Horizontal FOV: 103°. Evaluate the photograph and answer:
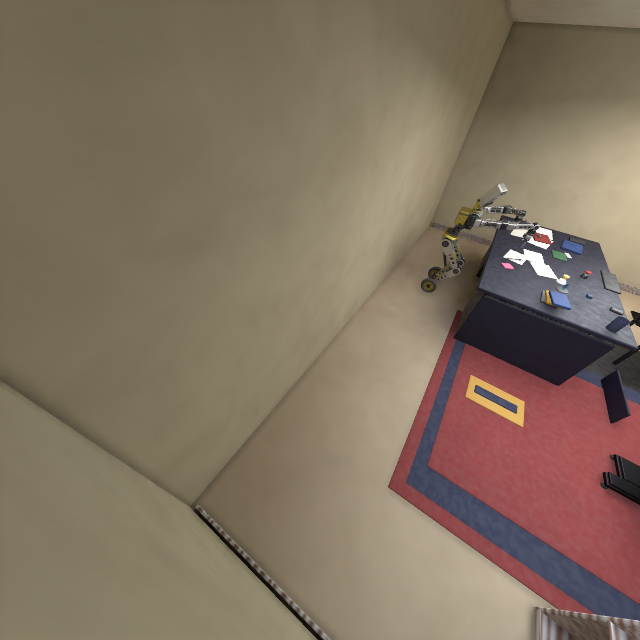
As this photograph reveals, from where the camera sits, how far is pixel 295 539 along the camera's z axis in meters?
1.598

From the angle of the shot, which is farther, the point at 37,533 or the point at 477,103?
the point at 477,103

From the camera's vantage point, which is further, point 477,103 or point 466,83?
point 477,103

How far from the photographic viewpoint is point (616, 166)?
3.440m

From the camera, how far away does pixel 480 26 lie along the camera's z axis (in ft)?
7.351

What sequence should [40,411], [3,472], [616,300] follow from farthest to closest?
[616,300] > [40,411] > [3,472]

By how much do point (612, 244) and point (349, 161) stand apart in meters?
4.960

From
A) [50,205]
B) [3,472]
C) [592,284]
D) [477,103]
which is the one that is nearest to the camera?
[3,472]

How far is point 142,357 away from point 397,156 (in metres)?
2.144

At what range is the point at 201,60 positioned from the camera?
24.02 inches

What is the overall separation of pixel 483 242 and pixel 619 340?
125.60 inches

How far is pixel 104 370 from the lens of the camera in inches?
29.72

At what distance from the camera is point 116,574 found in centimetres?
29.5

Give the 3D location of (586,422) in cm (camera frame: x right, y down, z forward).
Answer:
(244.2, 93.9, 233.5)

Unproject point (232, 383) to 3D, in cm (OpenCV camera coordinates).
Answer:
(-48.5, 35.2, 141.4)

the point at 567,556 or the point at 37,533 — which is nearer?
the point at 37,533

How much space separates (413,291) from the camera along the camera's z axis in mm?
3539

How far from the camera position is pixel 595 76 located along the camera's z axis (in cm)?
314.0

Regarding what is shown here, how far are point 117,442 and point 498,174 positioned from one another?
18.399 ft

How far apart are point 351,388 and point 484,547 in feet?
4.428

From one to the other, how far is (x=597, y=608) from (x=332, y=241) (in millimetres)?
2703

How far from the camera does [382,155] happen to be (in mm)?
1727

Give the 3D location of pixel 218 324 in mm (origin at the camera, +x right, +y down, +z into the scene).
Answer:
(-435, 19, 1092)
